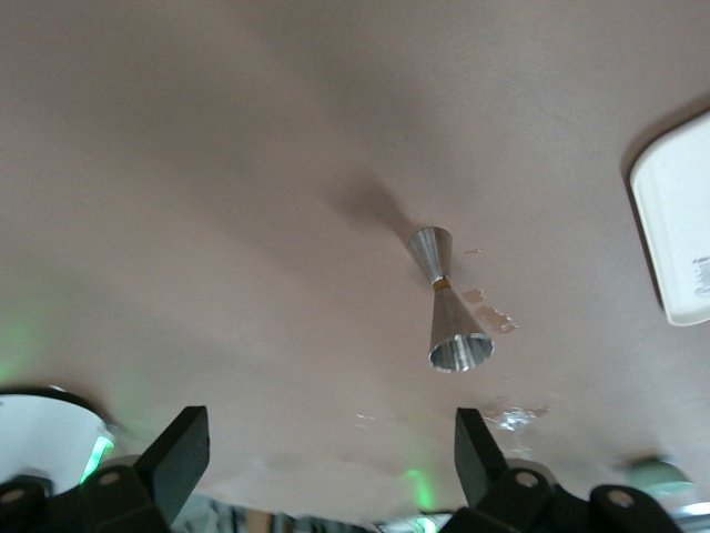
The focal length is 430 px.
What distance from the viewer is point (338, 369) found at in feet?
1.765

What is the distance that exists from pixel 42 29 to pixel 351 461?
760 mm

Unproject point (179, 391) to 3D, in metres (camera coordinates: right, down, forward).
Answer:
(-0.228, 0.153, 0.544)

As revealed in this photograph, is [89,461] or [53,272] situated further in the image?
[89,461]

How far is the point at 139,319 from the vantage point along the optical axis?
0.428 m

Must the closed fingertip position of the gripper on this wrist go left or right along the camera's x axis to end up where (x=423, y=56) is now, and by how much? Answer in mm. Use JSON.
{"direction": "right", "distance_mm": 50}

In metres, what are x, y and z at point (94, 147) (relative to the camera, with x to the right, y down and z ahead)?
(-0.177, -0.083, 0.286)

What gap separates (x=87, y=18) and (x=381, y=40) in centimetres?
16.2

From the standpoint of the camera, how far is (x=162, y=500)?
0.120 metres

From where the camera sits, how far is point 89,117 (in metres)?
0.271

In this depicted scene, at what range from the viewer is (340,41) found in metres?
0.251

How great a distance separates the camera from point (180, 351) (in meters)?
0.478

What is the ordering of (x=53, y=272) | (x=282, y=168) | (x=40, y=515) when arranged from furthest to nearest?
(x=53, y=272) → (x=282, y=168) → (x=40, y=515)

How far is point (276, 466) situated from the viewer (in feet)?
2.578

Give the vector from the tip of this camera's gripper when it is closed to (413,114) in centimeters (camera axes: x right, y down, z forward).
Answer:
(4.7, -16.8, 12.7)

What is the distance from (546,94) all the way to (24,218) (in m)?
0.390

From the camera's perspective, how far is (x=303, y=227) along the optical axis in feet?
1.173

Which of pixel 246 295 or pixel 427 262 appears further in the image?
pixel 246 295

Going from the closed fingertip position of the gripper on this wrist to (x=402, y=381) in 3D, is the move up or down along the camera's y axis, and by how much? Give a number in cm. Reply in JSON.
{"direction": "down", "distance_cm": 8.6}

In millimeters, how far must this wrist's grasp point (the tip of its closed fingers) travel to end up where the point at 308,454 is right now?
647

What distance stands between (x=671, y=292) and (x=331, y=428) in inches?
19.39

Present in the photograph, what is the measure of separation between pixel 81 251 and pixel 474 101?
0.330m

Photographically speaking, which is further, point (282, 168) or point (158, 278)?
point (158, 278)

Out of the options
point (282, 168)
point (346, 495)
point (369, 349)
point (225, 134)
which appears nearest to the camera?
point (225, 134)

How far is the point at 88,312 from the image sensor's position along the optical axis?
413mm

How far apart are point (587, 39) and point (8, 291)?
49.7 centimetres

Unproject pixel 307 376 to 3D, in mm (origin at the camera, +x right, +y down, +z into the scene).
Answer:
(-64, 134, 545)
